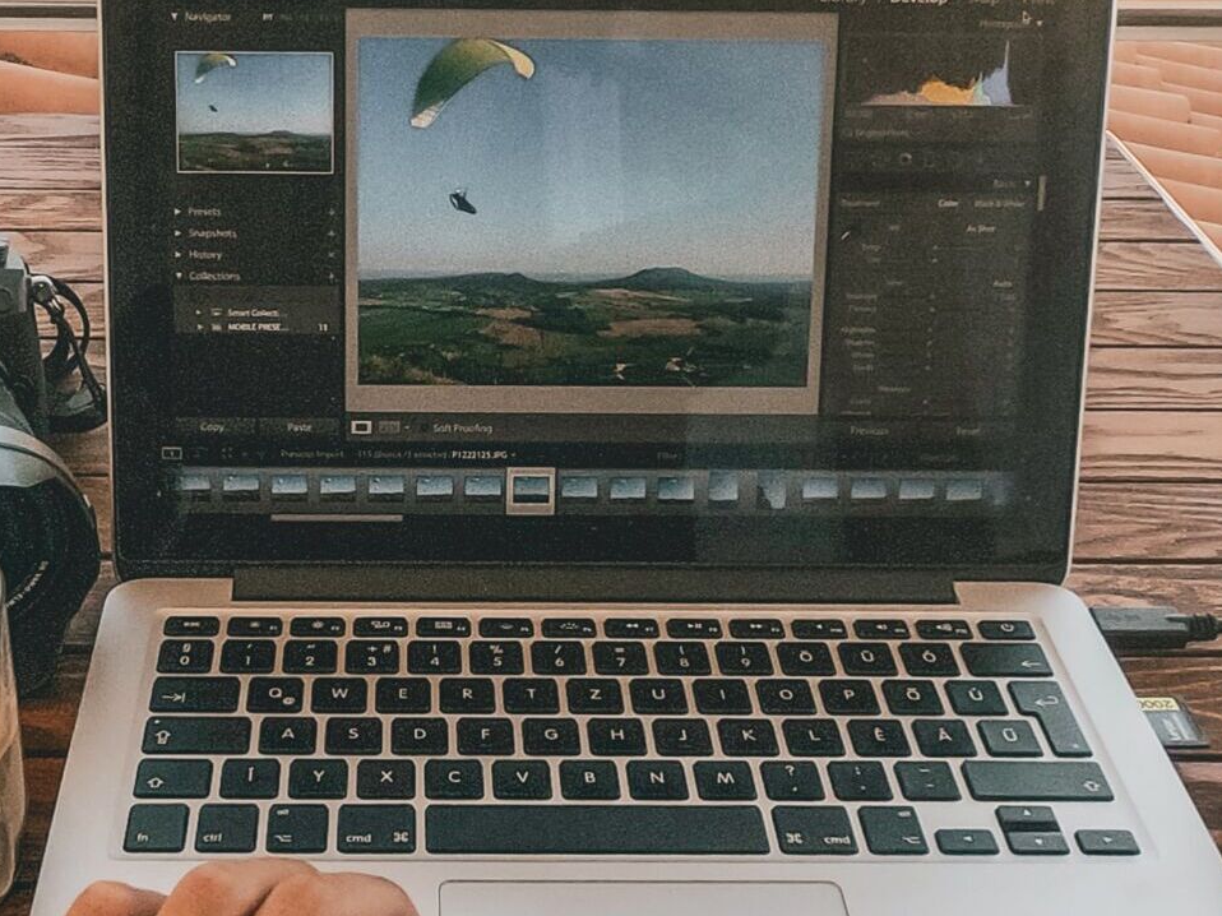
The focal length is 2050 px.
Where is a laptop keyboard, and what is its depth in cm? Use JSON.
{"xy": [614, 735], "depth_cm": 54.7}
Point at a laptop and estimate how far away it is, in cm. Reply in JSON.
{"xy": [656, 532], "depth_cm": 60.1}
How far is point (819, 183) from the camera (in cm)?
59.1
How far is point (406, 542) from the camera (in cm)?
60.0
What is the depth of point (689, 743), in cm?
54.6
